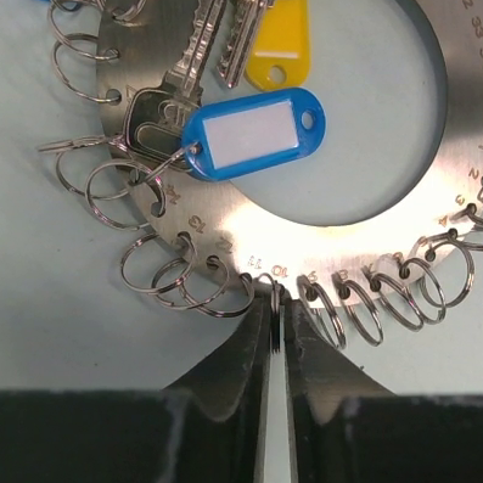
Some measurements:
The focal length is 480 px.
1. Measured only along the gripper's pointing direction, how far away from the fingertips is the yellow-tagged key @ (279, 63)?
6 centimetres
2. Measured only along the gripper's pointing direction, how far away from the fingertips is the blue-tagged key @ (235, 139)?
4 centimetres
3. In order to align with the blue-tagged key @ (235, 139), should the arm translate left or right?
left
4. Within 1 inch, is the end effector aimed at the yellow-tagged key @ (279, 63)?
no
